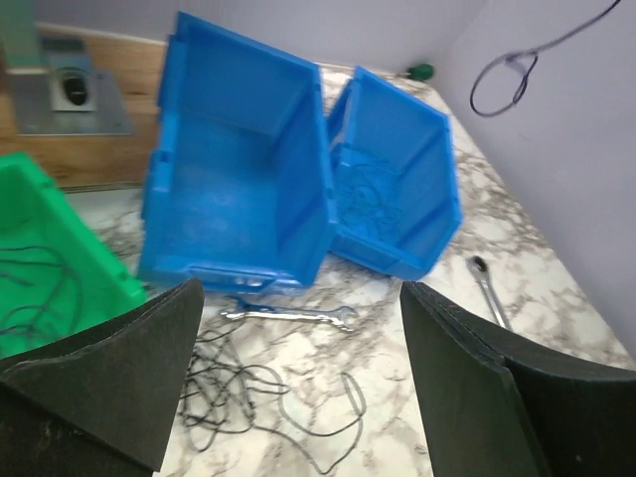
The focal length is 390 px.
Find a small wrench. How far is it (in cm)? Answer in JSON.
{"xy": [339, 317], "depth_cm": 41.8}
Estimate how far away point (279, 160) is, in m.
0.468
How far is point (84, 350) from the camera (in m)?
0.080
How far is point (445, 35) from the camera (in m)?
0.792
